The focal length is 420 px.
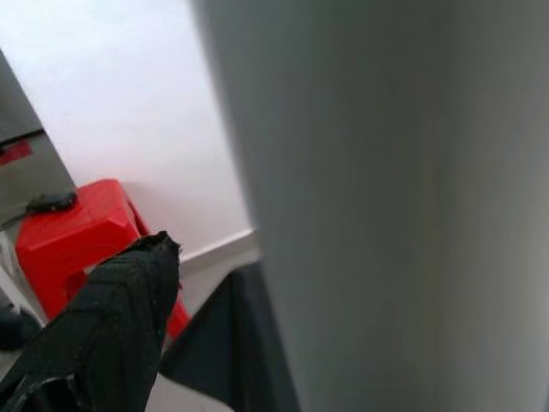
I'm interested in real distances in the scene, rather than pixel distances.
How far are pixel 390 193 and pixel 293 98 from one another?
1.06 inches

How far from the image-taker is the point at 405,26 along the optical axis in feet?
0.21

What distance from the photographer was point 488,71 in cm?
6.5

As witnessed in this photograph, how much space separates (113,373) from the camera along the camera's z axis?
7.1 centimetres

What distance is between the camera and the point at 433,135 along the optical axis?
71 millimetres

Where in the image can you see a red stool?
[78,241]

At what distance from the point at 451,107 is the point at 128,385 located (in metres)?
0.07

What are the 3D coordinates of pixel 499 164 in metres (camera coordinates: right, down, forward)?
(0.038, -0.007, 0.072)

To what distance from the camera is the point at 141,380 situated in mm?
80

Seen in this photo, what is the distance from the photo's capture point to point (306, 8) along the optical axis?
0.07 metres

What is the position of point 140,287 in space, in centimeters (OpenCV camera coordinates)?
(-2.5, 1.5, 8.0)

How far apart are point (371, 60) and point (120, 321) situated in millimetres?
61

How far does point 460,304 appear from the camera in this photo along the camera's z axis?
8.9 centimetres

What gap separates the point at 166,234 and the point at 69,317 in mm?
35

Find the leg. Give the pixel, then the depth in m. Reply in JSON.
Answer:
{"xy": [413, 210], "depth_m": 0.080}

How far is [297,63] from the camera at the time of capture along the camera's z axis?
81mm

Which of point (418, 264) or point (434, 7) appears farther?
point (418, 264)
